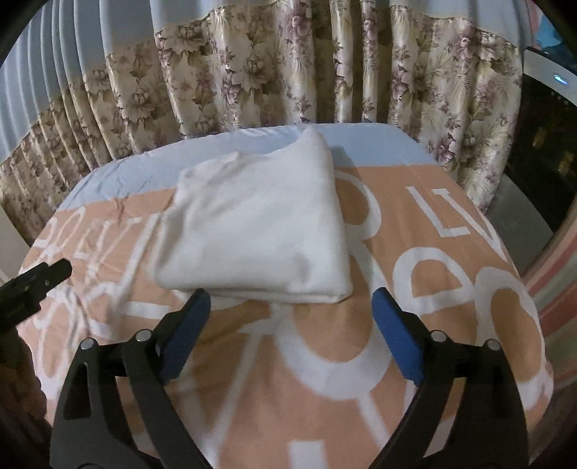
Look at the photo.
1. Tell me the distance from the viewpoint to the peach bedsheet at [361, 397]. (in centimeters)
13.2 centimeters
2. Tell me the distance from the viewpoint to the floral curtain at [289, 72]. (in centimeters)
55.4 centimeters
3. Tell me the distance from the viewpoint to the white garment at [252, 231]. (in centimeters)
21.8 centimeters
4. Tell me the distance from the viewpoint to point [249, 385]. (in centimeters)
14.8 centimeters
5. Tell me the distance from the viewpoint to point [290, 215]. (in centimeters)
22.1 centimeters
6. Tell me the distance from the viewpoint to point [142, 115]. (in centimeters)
61.8 centimeters
